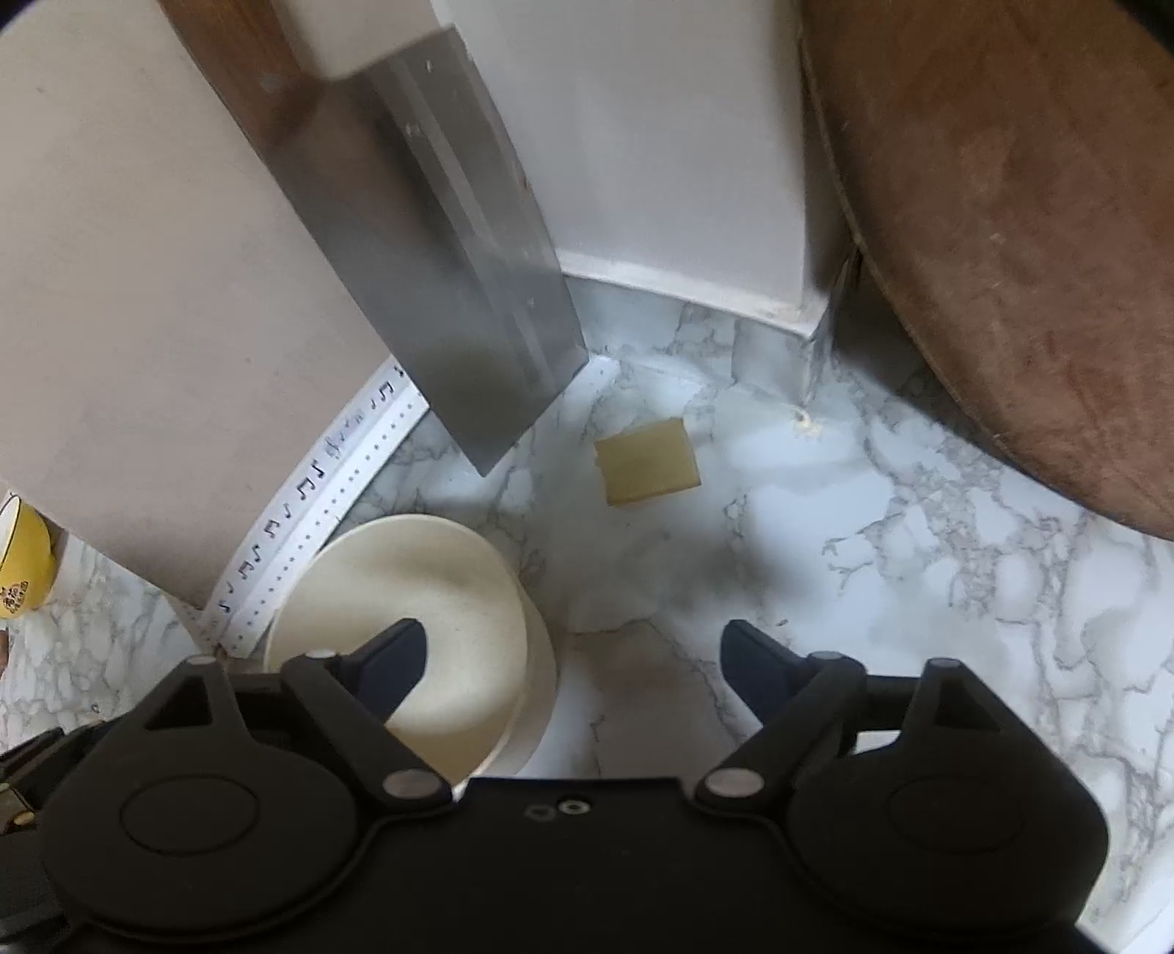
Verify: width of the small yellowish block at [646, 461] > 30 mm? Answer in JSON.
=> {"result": true}
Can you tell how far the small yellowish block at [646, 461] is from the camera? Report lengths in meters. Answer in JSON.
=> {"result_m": 0.246}
